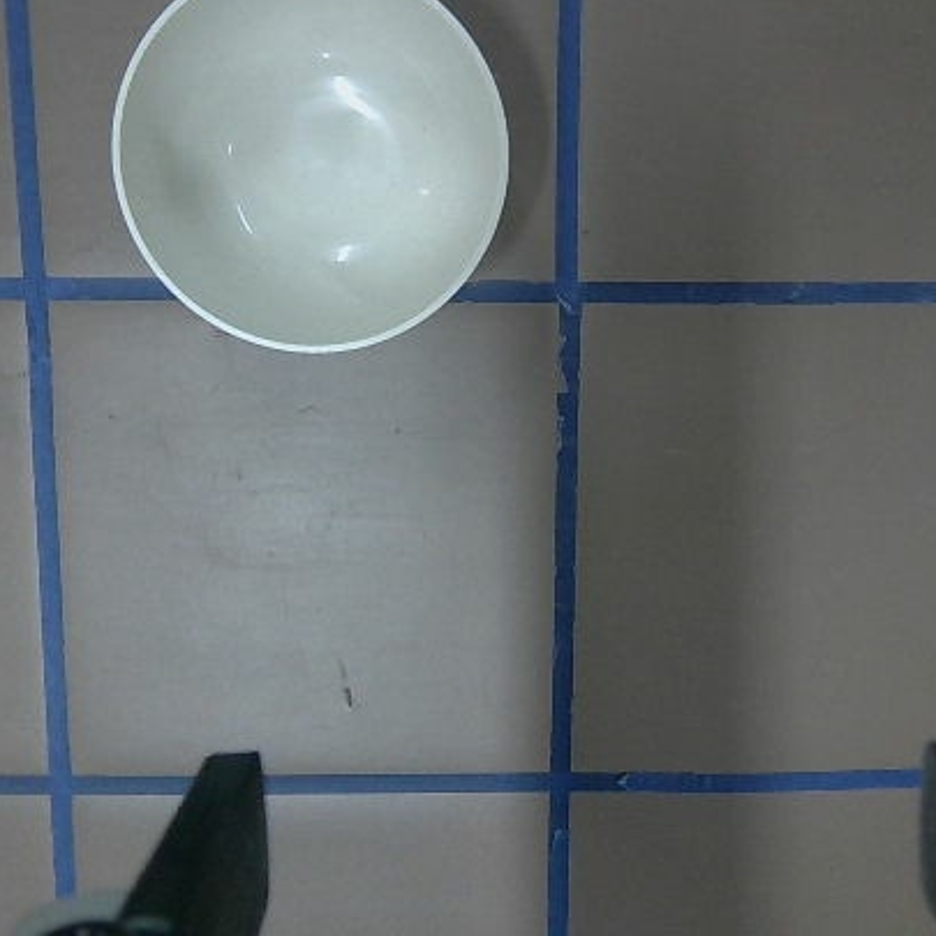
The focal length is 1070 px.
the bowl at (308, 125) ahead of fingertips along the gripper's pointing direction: 0.33 m
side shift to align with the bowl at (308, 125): left 0.10 m
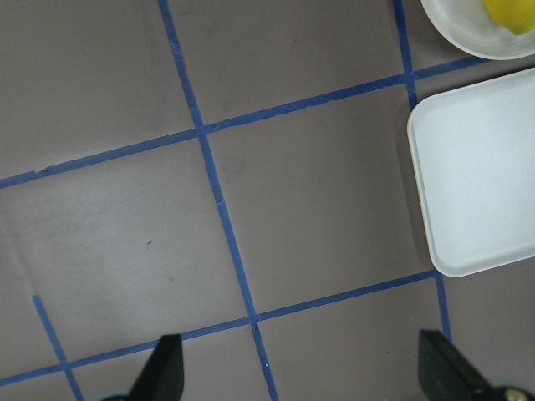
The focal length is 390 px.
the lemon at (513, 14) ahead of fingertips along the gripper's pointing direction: 0.25 m
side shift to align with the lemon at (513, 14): right 0.23 m
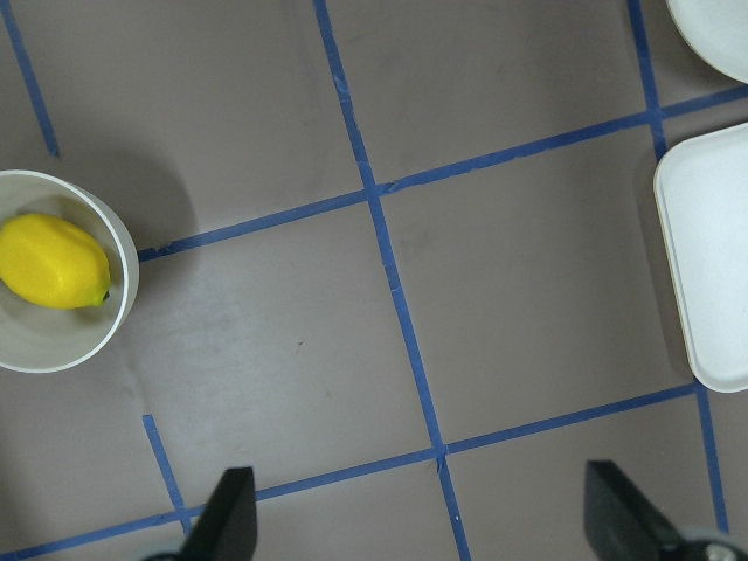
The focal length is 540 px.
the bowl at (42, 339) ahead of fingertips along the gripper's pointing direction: 0.28 m
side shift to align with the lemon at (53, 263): left 0.26 m
